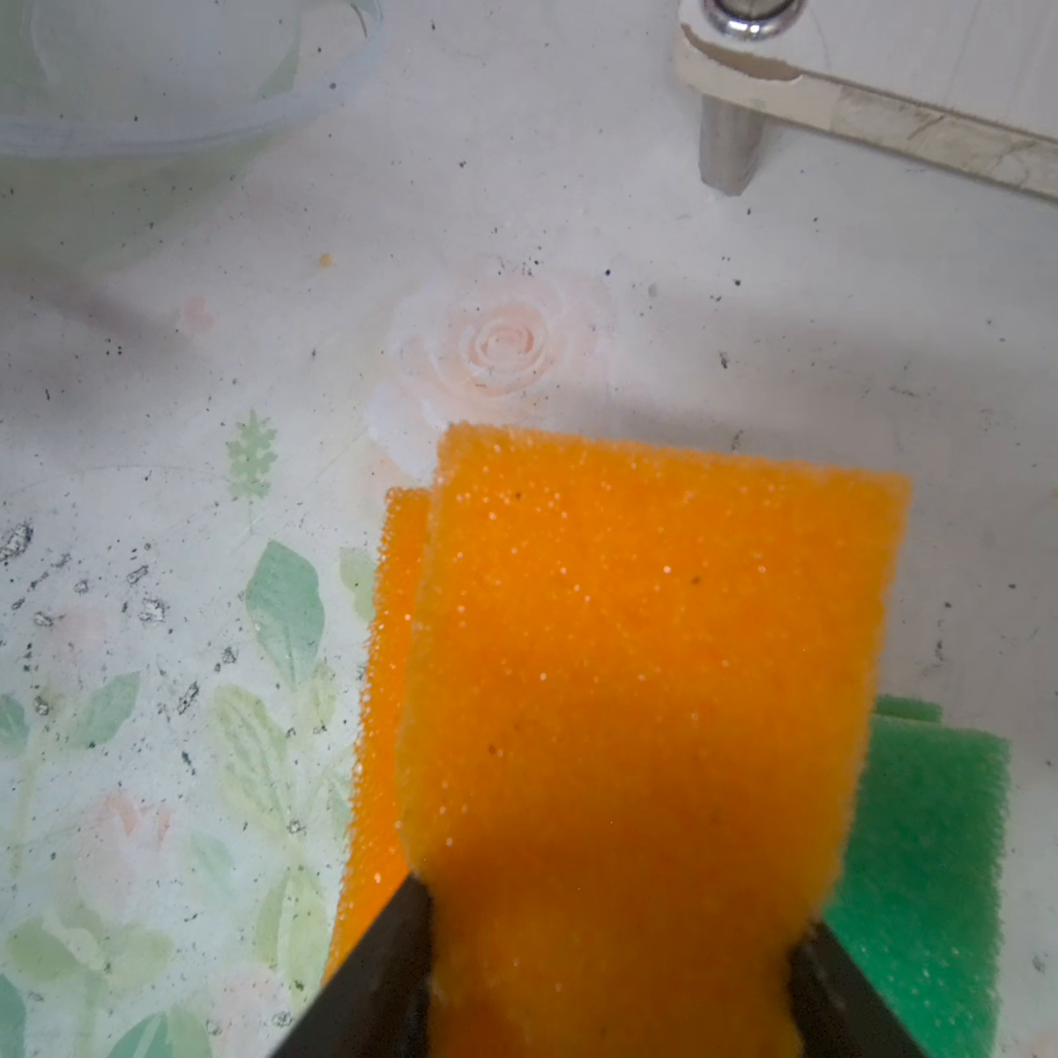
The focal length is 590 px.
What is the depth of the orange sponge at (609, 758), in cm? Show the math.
Actual size ≈ 6.4 cm
Edges: (400, 733), (853, 789)
Size in the image = √((853 - 400)² + (789 - 733)²) = 456 px
Distance = focal length · actual size / size in the image = 590 · 6.4 / 456 = 8.3 cm
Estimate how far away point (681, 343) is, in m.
0.233
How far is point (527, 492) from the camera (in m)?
0.089
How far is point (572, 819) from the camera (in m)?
0.080
